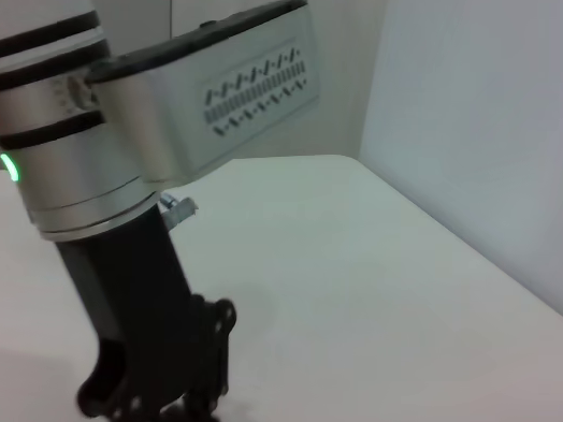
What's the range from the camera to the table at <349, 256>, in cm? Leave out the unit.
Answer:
59.9
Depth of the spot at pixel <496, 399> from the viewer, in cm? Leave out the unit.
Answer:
44.4
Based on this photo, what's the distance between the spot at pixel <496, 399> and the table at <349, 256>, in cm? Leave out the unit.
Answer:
19.4
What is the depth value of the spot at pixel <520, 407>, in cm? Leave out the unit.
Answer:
44.0
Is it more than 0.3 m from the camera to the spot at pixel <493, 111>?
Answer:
Yes
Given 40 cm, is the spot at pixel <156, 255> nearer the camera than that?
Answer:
Yes
